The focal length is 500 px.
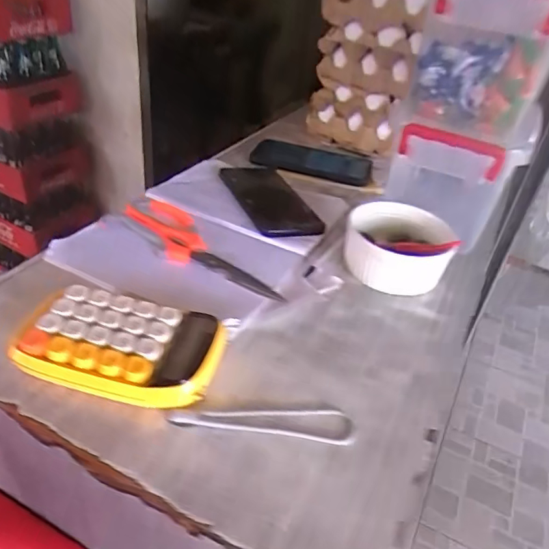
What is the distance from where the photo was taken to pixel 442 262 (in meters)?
0.47

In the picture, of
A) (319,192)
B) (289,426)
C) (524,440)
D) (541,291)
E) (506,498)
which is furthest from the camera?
(524,440)

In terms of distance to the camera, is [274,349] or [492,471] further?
[492,471]

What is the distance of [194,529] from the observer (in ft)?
0.97

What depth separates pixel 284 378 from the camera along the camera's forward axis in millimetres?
382

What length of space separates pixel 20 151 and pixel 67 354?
1.32m

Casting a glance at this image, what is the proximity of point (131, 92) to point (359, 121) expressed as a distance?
2.938 ft

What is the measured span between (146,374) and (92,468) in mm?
66

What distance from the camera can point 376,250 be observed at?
0.47 metres

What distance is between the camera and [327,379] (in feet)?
1.27

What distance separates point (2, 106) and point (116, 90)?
0.983 feet

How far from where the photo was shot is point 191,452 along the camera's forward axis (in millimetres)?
324

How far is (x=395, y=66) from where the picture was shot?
0.75 metres

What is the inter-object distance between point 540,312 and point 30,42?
2.15m

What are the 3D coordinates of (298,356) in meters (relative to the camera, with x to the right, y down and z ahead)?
(0.020, 0.066, 0.402)

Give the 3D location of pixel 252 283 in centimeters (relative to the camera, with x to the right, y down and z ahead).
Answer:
(-2.1, 0.9, 46.0)

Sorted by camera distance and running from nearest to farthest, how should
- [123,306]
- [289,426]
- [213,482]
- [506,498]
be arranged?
[213,482] → [289,426] → [123,306] → [506,498]

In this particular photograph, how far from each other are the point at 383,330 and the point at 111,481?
249 millimetres

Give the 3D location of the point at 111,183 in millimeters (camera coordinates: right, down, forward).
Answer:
(-590, -329, 1820)

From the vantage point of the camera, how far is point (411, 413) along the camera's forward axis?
0.37m

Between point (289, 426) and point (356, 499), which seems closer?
point (356, 499)

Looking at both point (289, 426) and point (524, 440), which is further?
point (524, 440)

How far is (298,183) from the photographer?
0.66 metres
